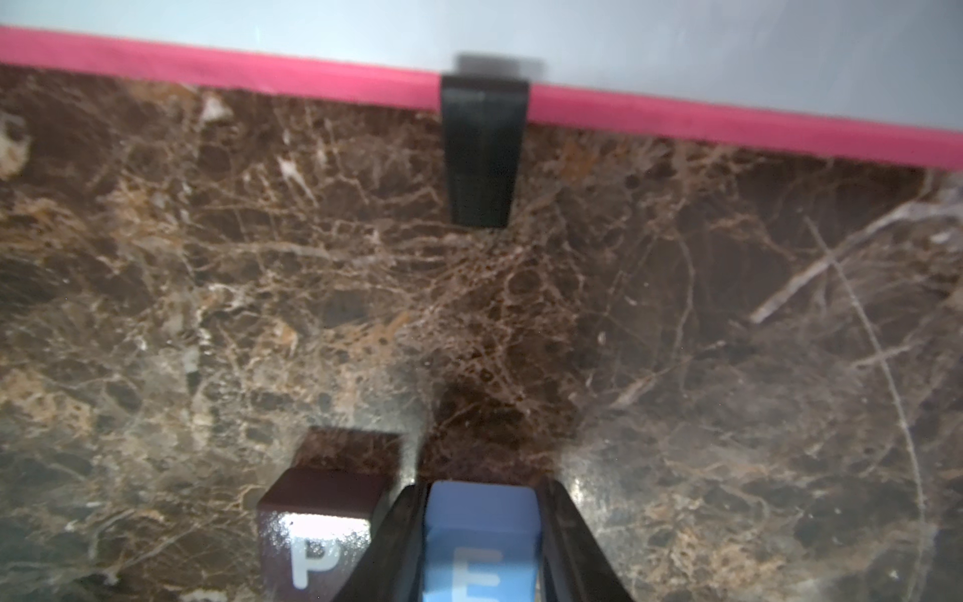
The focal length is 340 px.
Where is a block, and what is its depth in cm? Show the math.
Position in the image: (483, 523)
Edges: (425, 541), (539, 544)
Size in the image = sqrt((539 - 425)^2 + (544 - 541)^2) = 114 px
Actual size: about 2.7 cm
Distance from the camera = focal length * actual size / size in the image = 340 * 2.7 / 114 = 8.1 cm
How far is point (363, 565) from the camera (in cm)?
6.5
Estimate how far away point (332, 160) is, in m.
0.08
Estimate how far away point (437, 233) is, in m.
0.09
